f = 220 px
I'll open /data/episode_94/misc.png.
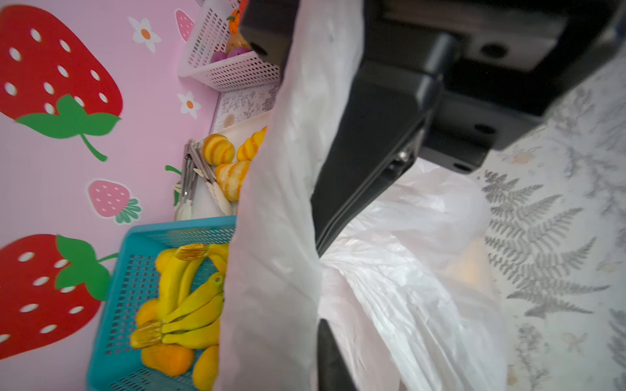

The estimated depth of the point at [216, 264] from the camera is 37.7 centimeters.
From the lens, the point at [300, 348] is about 5.9 centimeters away.
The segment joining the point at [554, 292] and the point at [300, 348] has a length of 31.0 centimeters.
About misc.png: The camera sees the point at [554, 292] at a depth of 22.4 centimeters.
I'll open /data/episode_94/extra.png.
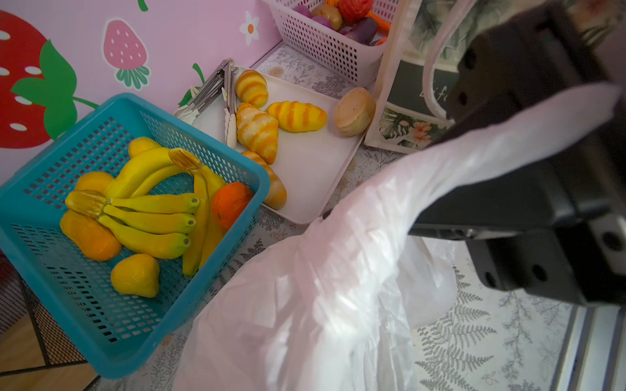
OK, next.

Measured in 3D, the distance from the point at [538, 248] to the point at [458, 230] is 4.0 centimeters.
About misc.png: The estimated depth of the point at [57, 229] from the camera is 36.8 centimeters.
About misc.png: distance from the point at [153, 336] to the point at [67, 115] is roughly 38.6 centimeters
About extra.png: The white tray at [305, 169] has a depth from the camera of 41.1 centimeters.
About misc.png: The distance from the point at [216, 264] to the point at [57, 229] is 27.2 centimeters.
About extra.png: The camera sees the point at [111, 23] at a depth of 35.0 centimeters.
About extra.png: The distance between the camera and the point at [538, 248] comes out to 9.0 centimeters.
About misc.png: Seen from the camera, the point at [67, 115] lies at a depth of 38.0 centimeters.
